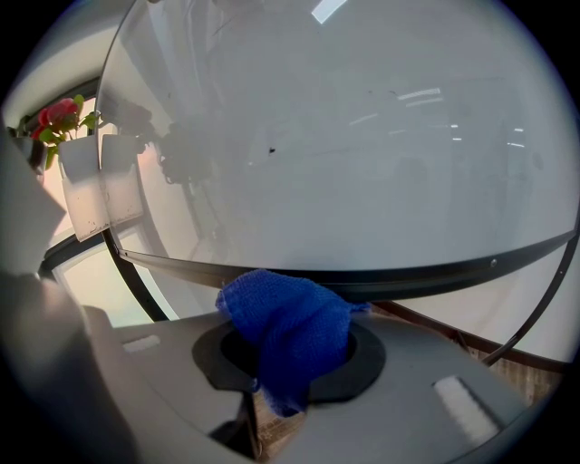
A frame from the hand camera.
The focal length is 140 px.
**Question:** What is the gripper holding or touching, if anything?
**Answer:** A blue cloth

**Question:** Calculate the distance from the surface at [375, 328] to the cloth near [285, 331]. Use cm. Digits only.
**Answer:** 5.1

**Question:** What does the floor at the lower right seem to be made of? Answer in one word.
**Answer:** Wood

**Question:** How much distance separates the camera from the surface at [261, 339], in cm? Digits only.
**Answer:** 7.1

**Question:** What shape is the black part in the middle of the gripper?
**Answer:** It is a rounded, ring-like shape with an opening in the middle.

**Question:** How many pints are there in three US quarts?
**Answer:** Six pints

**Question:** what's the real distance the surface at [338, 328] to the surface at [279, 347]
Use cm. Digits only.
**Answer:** 3.7

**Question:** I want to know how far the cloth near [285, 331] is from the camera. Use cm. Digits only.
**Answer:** 6.8

